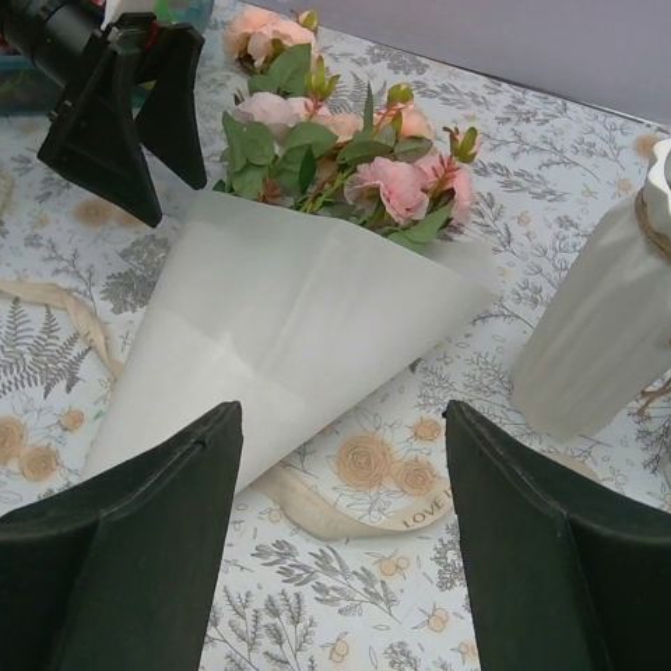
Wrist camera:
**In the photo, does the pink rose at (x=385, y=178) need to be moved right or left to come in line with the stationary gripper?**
Left

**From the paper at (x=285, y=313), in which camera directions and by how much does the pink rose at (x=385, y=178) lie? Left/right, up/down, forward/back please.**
7.5 cm right; 11.9 cm up; 8.0 cm forward

